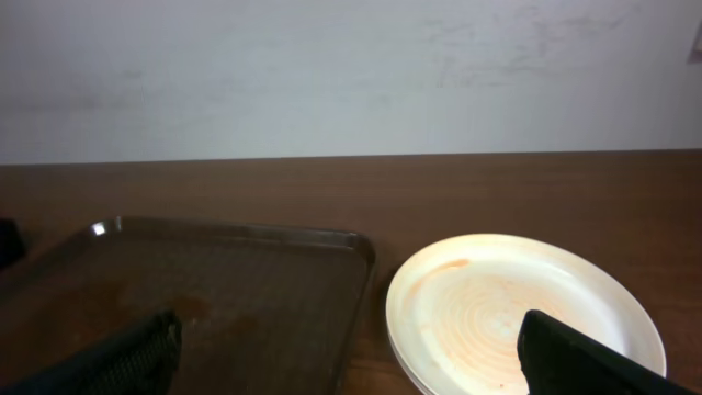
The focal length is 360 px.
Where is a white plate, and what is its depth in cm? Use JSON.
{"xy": [468, 284], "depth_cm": 32.1}
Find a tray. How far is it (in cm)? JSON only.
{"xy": [264, 285], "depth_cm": 35.8}
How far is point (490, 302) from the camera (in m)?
0.302
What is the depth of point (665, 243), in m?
0.354
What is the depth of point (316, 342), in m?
0.292
